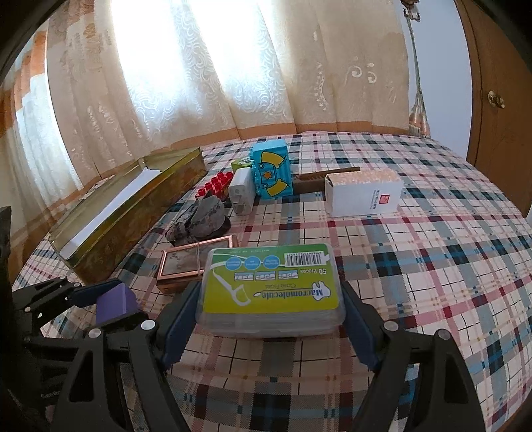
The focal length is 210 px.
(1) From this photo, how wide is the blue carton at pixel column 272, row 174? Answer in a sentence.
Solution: For the blue carton at pixel column 272, row 174, the width is 0.042 m.
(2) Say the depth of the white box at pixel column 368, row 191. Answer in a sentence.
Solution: The estimated depth of the white box at pixel column 368, row 191 from the camera is 0.173 m.
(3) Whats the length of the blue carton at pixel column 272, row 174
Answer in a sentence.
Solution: The longest measurement of the blue carton at pixel column 272, row 174 is around 0.068 m.
